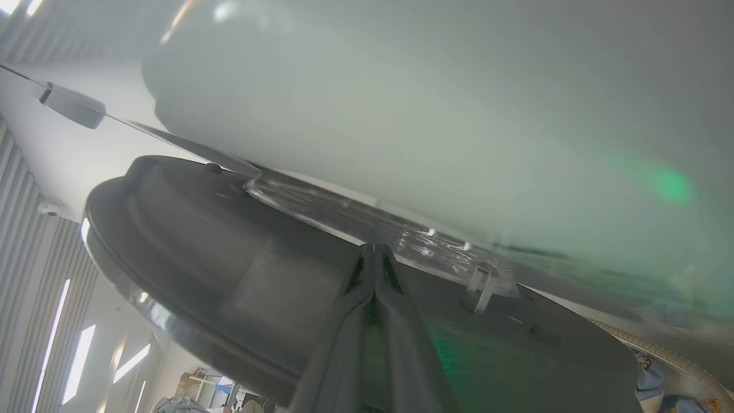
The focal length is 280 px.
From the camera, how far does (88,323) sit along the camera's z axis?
2104mm

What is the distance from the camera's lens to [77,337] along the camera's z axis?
203.1 cm

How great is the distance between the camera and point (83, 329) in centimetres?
207.1

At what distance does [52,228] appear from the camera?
5.777 feet
